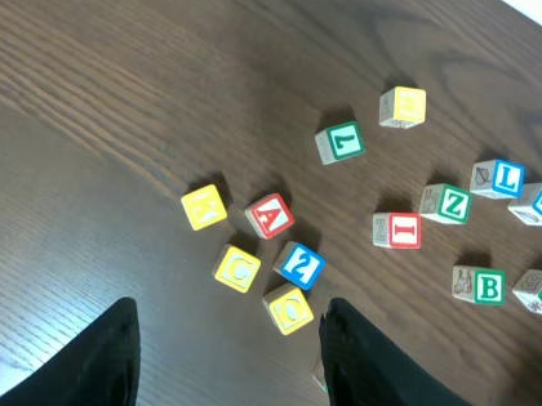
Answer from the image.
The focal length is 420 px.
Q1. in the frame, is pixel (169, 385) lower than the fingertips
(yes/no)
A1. Yes.

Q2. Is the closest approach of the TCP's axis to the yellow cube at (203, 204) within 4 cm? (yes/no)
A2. No

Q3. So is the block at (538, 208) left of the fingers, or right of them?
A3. Right!

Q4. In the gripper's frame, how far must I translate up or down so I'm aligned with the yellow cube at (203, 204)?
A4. Go 10.3 cm down.

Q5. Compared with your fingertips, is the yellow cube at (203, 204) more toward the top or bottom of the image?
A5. The yellow cube at (203, 204) is nearer the top of the image than the fingertips.

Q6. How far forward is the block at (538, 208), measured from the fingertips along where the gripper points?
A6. That'd be 26.3 cm.

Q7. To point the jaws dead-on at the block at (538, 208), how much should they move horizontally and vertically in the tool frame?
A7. Move 28.9 cm right and 12.6 cm down.

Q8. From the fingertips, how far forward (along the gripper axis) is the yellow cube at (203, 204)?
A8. About 23.1 cm, forward only.

